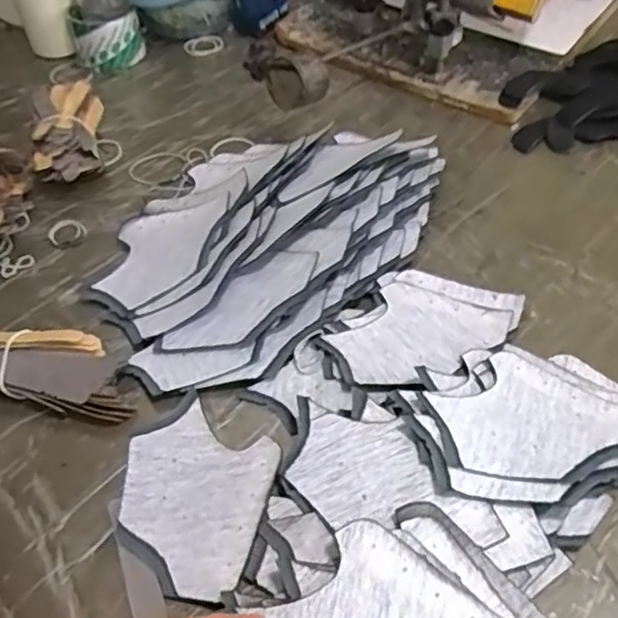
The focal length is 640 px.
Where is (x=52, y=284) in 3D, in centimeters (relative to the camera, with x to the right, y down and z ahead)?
(-21.6, -2.1, 55.6)

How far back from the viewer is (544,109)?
0.669 m

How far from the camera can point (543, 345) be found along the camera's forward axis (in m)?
0.485

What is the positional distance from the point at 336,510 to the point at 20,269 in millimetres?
355

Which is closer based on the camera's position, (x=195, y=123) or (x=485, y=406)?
(x=485, y=406)

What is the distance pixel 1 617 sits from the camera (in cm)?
38.2

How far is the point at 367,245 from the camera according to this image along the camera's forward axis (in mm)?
531

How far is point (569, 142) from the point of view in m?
0.641

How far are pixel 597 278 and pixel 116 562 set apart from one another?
417 millimetres

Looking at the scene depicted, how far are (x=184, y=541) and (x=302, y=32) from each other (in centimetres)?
64.4

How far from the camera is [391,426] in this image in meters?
0.416

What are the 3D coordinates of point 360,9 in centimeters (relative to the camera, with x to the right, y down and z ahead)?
(6.0, -34.7, 72.4)

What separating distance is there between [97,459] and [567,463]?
0.305 metres

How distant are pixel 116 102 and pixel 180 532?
1.715 feet

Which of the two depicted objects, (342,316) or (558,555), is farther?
(342,316)

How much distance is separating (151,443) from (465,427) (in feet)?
0.699

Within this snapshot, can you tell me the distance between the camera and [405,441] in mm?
409

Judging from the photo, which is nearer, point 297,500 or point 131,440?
point 297,500

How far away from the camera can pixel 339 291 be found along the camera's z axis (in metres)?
0.513

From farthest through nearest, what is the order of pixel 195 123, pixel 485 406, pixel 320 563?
pixel 195 123 → pixel 485 406 → pixel 320 563

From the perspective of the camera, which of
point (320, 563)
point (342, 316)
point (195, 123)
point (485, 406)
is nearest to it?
point (320, 563)

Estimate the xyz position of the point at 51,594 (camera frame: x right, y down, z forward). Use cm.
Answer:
(-14.8, 16.5, 38.8)

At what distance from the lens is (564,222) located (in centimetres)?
56.9
